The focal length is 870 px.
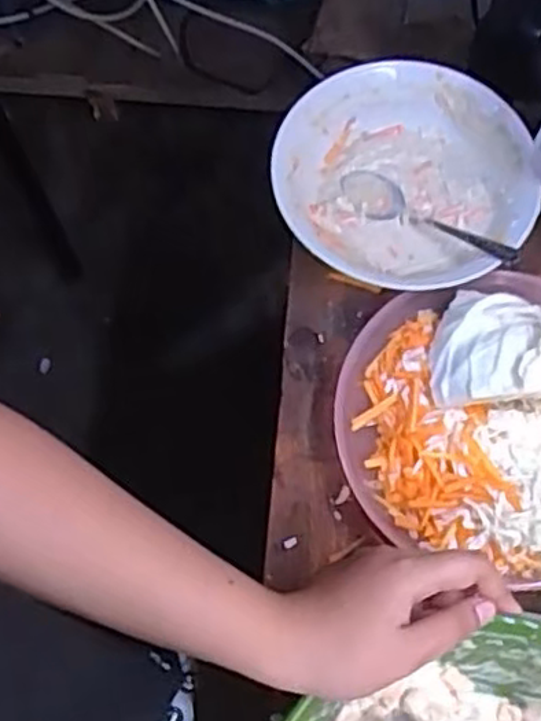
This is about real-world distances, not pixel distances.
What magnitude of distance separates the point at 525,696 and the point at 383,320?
10.03 inches

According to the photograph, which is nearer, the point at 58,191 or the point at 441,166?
the point at 441,166

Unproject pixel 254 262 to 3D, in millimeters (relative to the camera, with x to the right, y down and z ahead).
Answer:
(-26, -166, 1474)

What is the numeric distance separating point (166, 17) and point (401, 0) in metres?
0.397

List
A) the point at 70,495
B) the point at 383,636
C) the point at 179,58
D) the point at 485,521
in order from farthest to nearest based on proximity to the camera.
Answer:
the point at 179,58 → the point at 485,521 → the point at 383,636 → the point at 70,495

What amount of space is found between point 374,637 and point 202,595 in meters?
0.090

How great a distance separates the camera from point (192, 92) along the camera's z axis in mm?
1488

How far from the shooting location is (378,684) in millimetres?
438

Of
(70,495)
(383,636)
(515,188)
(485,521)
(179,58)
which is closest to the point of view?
(70,495)

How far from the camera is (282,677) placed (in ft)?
1.430

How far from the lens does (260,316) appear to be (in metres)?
1.447

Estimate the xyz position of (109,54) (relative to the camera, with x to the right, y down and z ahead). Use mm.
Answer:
(-261, -497, 1421)

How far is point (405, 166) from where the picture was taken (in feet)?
2.175

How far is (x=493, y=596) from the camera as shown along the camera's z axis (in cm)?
46.1

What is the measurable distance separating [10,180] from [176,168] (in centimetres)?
28.7

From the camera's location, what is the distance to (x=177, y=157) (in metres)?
1.513

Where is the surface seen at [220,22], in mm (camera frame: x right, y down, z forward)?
(-80, -546, 1403)

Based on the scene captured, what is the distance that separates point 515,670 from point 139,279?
3.658 feet

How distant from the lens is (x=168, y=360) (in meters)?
1.441

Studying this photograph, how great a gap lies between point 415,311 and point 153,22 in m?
0.938

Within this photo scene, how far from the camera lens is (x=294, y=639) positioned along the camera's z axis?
43.4cm

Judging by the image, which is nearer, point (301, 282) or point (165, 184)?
point (301, 282)

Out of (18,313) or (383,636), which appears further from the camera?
(18,313)
